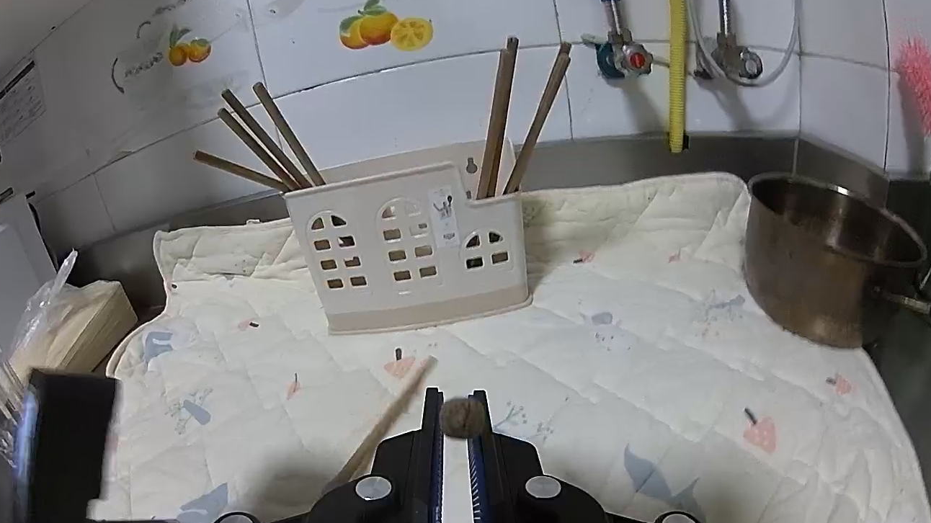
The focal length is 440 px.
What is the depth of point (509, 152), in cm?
37.1
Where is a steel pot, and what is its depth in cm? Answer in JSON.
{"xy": [824, 294], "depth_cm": 24.5}
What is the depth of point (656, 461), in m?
0.228
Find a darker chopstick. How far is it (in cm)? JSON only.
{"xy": [556, 76], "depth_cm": 26.5}
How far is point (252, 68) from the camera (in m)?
0.430
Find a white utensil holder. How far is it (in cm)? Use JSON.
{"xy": [396, 255], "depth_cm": 36.7}
